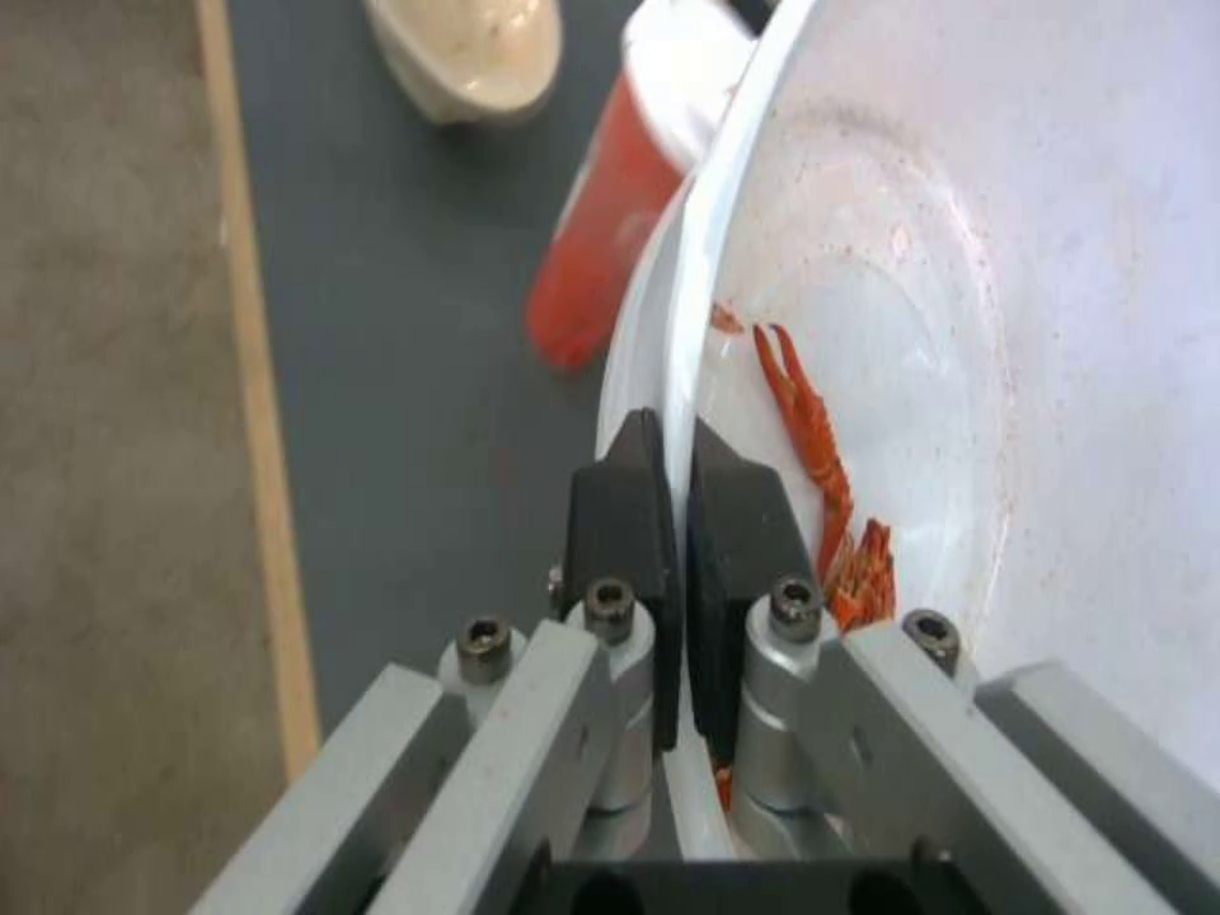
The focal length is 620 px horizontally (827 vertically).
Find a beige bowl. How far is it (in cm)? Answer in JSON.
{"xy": [468, 59], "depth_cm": 46.6}
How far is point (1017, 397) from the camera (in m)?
0.224
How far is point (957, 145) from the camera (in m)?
0.196
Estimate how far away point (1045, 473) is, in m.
0.225
